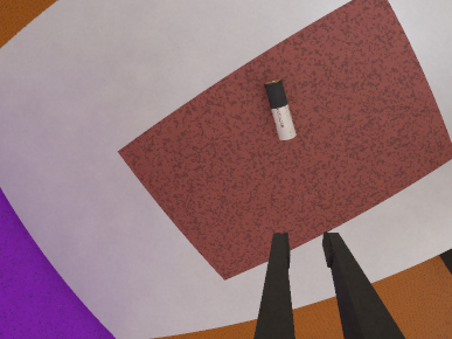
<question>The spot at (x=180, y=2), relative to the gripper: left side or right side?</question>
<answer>left</answer>
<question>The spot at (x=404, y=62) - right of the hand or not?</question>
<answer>yes</answer>
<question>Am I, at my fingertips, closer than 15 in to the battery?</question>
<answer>yes</answer>
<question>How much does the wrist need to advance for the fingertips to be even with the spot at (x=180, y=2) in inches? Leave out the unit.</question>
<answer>10.5</answer>
